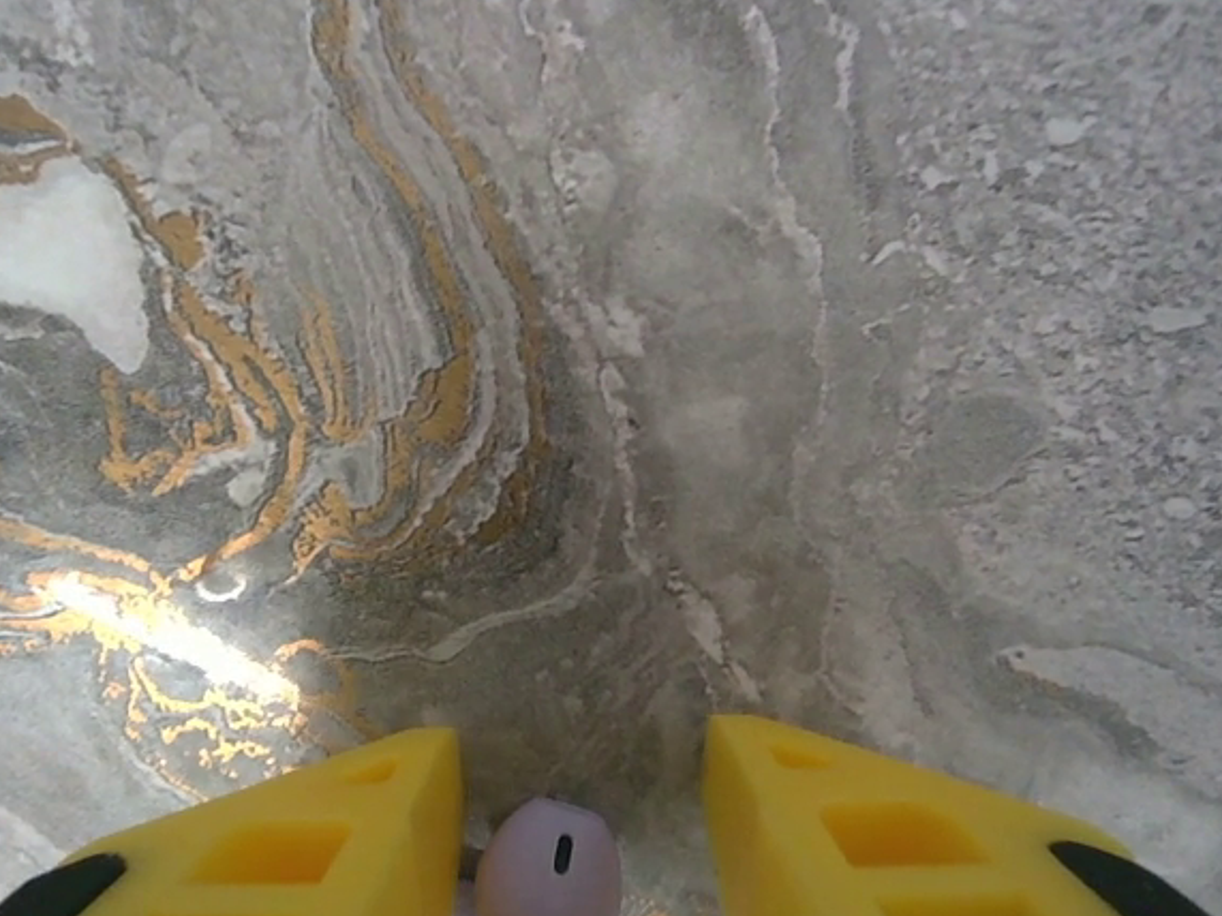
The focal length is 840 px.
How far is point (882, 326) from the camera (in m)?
0.086
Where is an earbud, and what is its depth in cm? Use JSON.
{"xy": [551, 891], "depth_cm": 8.7}
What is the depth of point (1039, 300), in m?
0.086
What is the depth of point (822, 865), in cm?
6.1
